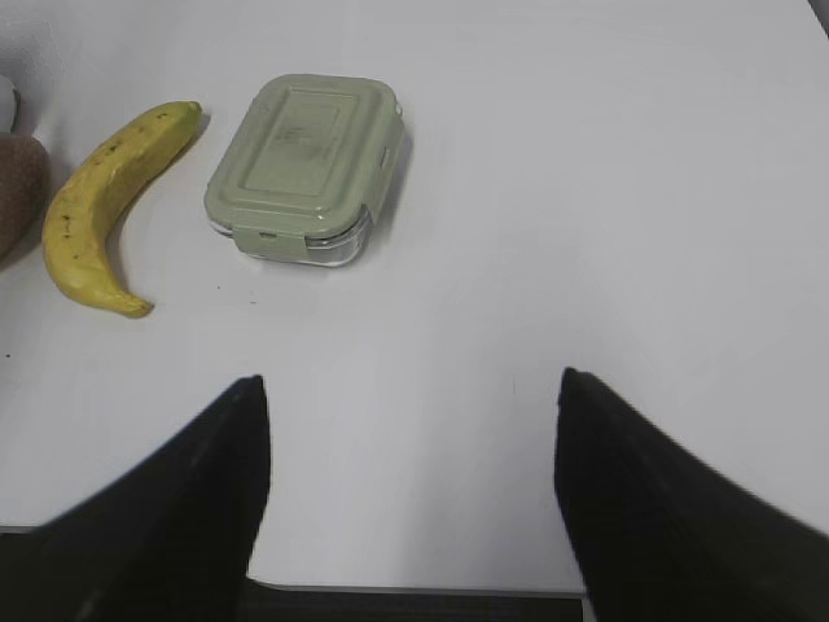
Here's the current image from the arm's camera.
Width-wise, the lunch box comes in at 10.8 centimeters.
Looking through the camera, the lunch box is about 39.5 centimeters away.
